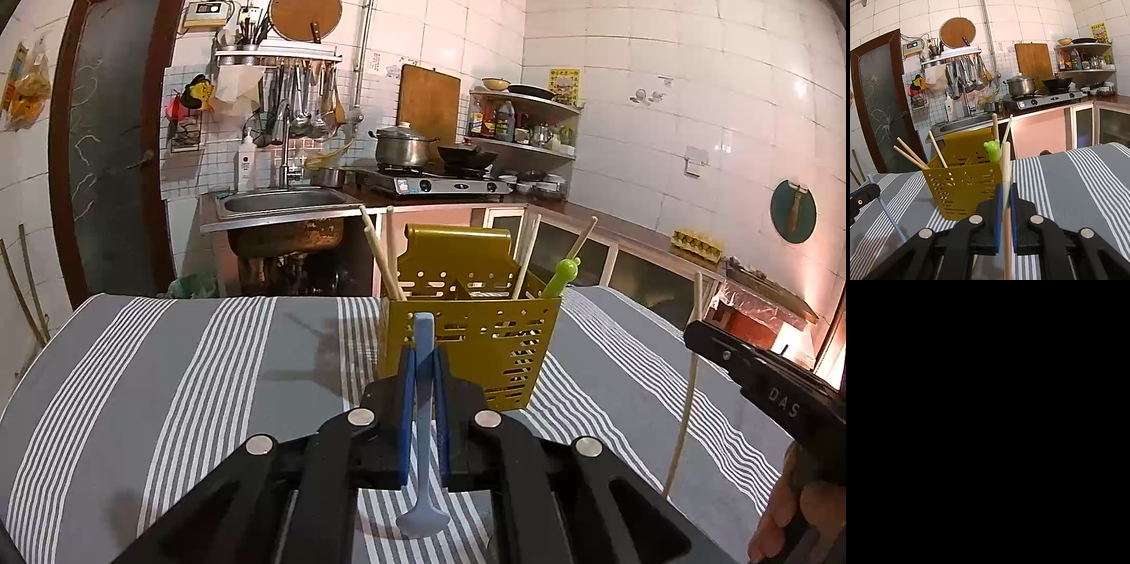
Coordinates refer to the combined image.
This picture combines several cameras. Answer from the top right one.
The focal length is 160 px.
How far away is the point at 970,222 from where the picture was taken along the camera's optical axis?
0.077 m

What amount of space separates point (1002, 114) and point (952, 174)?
3.616 ft

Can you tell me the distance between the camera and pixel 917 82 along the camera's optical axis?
1274 millimetres

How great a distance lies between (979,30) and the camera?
146.4 centimetres

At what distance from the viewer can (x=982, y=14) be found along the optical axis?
141.5 centimetres

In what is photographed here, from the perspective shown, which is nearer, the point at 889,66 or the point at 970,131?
the point at 970,131

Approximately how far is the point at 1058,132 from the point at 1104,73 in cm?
111.5

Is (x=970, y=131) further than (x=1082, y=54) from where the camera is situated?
No

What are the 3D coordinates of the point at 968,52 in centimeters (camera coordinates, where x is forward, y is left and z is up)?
(144.8, 22.8, 86.8)

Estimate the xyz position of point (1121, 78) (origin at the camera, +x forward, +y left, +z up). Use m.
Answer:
(1.355, -1.524, 0.746)

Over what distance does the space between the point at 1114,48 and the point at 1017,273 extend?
87.11 inches

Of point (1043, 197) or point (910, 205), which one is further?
point (910, 205)

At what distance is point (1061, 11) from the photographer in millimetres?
1582

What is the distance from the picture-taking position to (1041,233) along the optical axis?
66mm

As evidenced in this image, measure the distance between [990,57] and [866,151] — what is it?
67.84 inches

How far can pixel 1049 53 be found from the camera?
5.559 feet

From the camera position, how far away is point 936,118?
1602 millimetres
